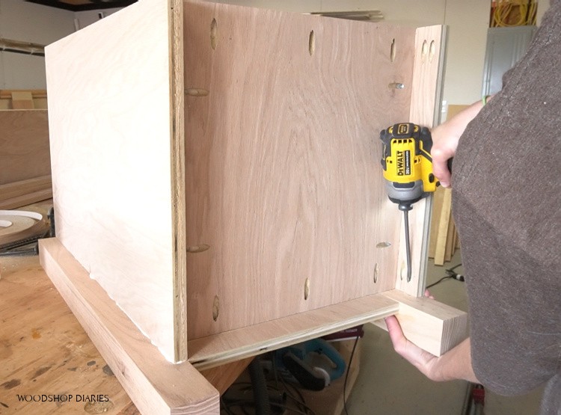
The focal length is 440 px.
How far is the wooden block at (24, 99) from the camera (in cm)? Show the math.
Opposite edges: (11, 99), (33, 100)
True size ≈ 18.5 cm
Apparent size = √((33 - 11)² + (100 - 99)²) = 22 px
Distance from the camera = focal length · true size / apparent size = 440 · 18.5 / 22 = 370.0 cm
